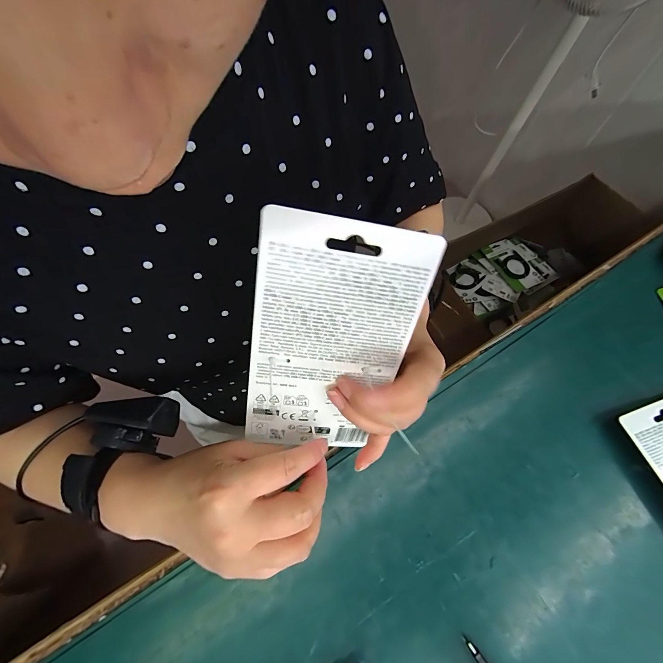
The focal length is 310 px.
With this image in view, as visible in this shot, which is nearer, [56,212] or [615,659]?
[56,212]

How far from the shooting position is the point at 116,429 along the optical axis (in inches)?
9.22

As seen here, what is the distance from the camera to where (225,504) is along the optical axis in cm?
18.0

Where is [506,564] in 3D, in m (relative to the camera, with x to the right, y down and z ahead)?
(0.155, 0.205, 0.276)

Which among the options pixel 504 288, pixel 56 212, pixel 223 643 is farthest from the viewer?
pixel 504 288

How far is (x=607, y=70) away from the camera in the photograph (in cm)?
81.3

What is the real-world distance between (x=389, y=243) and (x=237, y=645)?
1.083 feet

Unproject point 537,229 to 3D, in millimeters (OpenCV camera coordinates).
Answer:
(731, -361, 1109)

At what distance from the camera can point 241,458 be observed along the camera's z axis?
8.41 inches

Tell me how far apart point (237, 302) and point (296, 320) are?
0.086 m

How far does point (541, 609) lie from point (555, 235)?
3.702 feet

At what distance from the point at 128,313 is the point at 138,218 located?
73 millimetres

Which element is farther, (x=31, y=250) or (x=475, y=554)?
(x=475, y=554)

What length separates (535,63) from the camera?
774 mm

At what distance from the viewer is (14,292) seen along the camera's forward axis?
0.196 metres

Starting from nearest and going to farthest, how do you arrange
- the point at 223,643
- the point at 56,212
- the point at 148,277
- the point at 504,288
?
the point at 56,212 → the point at 148,277 → the point at 223,643 → the point at 504,288

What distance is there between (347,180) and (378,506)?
0.292 meters

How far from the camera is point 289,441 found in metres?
0.249

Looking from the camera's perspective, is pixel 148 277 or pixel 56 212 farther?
pixel 148 277

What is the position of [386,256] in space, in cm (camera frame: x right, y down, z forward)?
(3.0, -4.1, 17.2)

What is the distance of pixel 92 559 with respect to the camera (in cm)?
82.8

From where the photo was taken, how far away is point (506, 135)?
0.934 m

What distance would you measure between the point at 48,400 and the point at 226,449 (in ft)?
0.607
